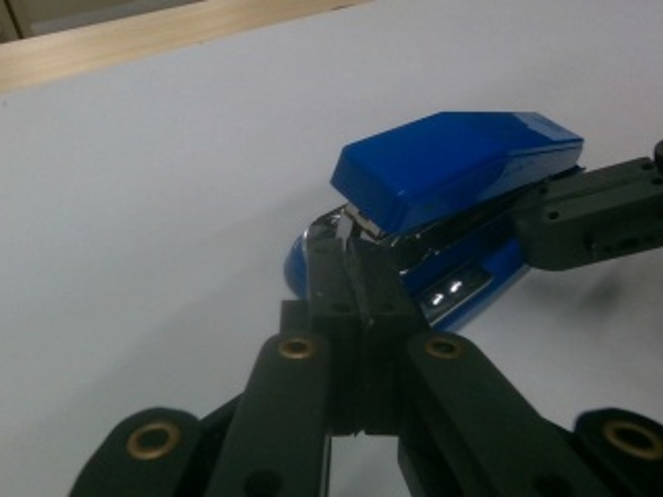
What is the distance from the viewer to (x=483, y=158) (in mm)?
124

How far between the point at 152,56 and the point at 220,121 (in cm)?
7.2

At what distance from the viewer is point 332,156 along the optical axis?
8.14 inches

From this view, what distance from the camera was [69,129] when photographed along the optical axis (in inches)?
7.71

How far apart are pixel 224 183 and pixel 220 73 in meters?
0.09

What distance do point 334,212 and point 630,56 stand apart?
11.15 inches

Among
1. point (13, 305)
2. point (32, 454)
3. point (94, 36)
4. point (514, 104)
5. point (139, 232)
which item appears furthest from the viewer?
point (94, 36)

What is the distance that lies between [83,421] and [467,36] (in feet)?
1.02

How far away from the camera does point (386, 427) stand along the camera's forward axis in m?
0.07

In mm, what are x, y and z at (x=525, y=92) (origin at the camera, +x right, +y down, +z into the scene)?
(112, -91, 269)

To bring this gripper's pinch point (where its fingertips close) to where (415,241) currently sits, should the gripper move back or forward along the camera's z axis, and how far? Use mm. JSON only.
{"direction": "forward", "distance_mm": 25}

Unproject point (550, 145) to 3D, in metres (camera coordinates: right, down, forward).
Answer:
(0.069, -0.033, 0.148)

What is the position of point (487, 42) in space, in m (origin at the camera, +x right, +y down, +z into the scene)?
(0.104, -0.138, 0.306)

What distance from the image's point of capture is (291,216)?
0.18m

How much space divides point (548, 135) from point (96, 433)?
165mm

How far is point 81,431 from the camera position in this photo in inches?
4.59

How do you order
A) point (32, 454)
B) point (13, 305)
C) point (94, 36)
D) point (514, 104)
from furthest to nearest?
point (94, 36) → point (514, 104) → point (13, 305) → point (32, 454)

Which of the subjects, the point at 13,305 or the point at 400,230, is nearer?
the point at 400,230

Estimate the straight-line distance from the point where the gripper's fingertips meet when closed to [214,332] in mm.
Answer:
51

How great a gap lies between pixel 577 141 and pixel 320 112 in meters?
0.12

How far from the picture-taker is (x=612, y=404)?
14.5 centimetres

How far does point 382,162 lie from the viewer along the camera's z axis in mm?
113

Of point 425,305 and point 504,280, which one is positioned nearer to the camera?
point 425,305

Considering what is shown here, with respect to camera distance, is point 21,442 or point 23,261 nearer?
point 21,442

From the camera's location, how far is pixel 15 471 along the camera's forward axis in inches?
4.26

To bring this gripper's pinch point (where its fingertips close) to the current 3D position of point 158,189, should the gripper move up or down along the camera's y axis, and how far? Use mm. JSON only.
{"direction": "up", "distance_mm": 32}

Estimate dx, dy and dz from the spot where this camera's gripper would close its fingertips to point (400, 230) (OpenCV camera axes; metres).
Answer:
(0.015, -0.012, -0.001)
